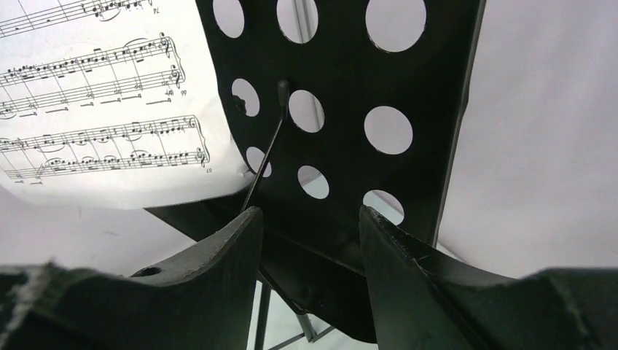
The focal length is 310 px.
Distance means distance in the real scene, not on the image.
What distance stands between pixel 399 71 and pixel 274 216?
0.450 ft

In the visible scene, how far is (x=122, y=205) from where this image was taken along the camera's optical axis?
0.779 ft

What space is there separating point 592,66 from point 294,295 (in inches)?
13.98

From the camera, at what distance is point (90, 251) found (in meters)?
0.723

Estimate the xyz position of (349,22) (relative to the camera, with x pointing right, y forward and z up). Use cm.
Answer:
(1.4, 12.2, 5.8)

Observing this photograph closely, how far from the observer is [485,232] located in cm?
56.0

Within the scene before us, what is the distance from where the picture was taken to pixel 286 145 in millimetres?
178

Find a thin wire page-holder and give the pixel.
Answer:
[283, 95]

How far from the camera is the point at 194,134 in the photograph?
0.208 m

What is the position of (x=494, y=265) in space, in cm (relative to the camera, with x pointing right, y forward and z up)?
(33.6, 58.7, -16.7)

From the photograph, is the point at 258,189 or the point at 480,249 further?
the point at 480,249

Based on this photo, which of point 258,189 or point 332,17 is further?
point 258,189

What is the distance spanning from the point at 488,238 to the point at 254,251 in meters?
0.557

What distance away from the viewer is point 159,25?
0.176m

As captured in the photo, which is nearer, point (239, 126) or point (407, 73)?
point (407, 73)

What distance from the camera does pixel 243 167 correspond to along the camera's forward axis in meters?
0.214

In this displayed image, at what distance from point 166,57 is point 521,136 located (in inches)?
16.52

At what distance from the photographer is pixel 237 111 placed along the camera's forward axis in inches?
7.44
